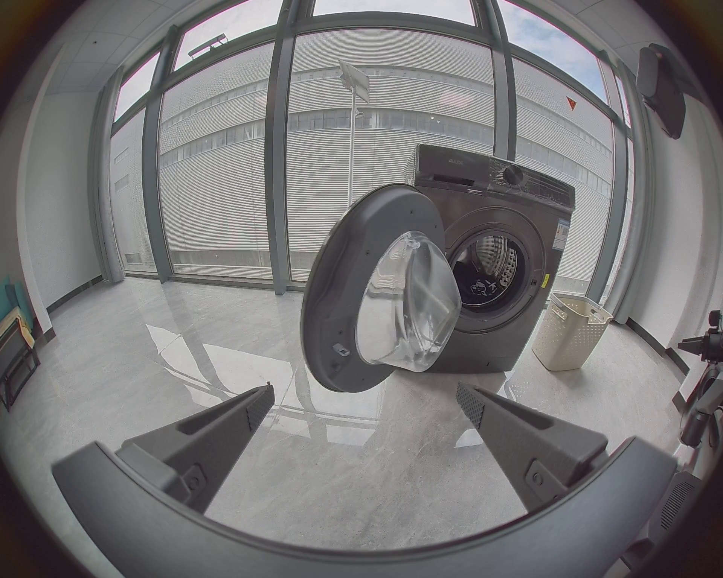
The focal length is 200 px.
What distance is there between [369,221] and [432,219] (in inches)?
8.34

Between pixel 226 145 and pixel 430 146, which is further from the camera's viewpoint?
pixel 226 145

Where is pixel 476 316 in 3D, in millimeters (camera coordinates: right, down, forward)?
(426, 108, 649)

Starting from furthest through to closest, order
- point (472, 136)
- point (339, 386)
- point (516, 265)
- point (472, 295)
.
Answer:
point (472, 136) > point (472, 295) > point (516, 265) > point (339, 386)

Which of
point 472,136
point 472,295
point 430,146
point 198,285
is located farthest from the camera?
point 198,285

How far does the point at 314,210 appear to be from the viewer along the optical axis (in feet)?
4.215

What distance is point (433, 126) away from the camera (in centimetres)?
98.2

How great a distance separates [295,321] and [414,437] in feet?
2.811

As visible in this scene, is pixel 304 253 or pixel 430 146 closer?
pixel 430 146

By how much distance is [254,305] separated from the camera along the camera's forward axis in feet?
4.070

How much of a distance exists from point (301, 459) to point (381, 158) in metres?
1.524

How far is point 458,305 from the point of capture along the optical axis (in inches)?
16.33

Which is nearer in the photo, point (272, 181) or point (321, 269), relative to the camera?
point (321, 269)

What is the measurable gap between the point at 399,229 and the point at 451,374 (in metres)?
0.751

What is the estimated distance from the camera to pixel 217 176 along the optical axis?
3.894 feet

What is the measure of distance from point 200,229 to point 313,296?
6.045ft

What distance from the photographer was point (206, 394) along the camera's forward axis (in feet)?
1.953

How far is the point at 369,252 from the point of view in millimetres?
269

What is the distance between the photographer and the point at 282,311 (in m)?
1.196

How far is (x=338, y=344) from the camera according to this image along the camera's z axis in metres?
0.282

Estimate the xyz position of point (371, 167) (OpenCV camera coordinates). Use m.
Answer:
(0.070, -0.771, 1.136)

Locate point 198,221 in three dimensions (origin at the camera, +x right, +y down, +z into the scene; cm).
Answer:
(-141.4, -58.0, 135.0)

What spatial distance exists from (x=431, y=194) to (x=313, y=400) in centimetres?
79.3
